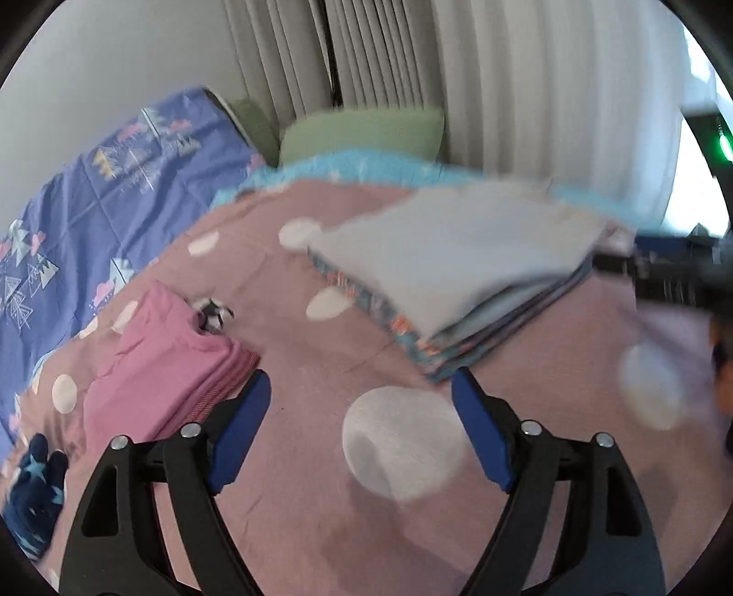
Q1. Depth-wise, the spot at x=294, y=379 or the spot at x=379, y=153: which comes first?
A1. The spot at x=294, y=379.

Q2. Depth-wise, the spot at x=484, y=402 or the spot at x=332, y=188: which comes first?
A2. The spot at x=484, y=402.

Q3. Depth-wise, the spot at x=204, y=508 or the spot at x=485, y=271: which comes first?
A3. The spot at x=204, y=508.

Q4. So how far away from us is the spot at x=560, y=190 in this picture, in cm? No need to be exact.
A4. 35 cm.

